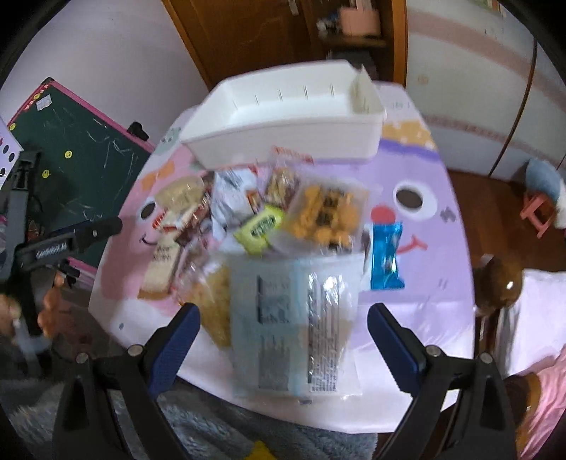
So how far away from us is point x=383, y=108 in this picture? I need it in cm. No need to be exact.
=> It's roughly 21 cm from the lens.
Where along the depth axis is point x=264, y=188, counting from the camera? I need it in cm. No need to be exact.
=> Close to 32 cm.
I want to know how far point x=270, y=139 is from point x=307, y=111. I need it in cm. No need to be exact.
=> About 18 cm, straight-line.
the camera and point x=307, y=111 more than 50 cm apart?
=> Nope.
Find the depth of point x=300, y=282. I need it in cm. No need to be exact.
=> Estimated at 19 cm.
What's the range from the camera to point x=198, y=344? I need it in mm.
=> Maybe 235 mm.
